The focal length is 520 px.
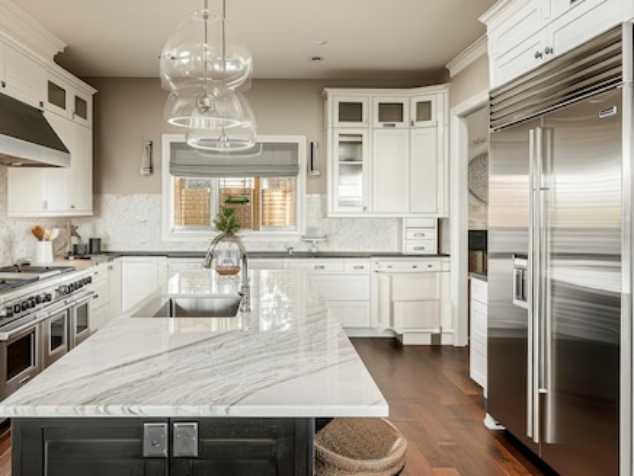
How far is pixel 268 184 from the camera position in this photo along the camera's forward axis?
621cm

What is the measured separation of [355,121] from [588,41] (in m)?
3.44

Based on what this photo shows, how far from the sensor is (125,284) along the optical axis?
5473mm

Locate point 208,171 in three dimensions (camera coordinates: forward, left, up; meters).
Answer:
(5.95, 1.26, 0.78)

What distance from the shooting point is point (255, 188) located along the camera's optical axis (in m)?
6.19

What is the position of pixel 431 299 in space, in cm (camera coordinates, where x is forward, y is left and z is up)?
(569, -120, -65)

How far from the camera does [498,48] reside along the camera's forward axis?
342 cm

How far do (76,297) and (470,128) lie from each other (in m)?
5.32

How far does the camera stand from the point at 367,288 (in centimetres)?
570

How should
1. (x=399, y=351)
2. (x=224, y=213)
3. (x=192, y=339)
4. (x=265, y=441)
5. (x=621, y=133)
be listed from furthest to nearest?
(x=399, y=351) → (x=224, y=213) → (x=621, y=133) → (x=192, y=339) → (x=265, y=441)

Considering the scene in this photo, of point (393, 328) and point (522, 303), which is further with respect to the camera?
point (393, 328)

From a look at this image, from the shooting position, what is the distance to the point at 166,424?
1.31m

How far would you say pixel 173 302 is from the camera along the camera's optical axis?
111 inches

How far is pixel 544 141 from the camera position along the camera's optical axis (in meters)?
2.77

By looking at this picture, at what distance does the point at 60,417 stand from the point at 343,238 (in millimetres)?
5061

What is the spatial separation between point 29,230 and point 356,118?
357 centimetres

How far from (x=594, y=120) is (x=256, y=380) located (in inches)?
75.2

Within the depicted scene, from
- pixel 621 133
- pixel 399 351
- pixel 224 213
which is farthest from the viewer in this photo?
pixel 399 351

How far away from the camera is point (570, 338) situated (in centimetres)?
258

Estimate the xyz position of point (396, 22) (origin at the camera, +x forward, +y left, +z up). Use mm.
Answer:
(4460, -655, 1805)

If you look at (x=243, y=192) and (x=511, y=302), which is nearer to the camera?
(x=511, y=302)

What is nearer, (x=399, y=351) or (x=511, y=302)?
(x=511, y=302)

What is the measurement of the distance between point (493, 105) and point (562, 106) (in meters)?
0.74
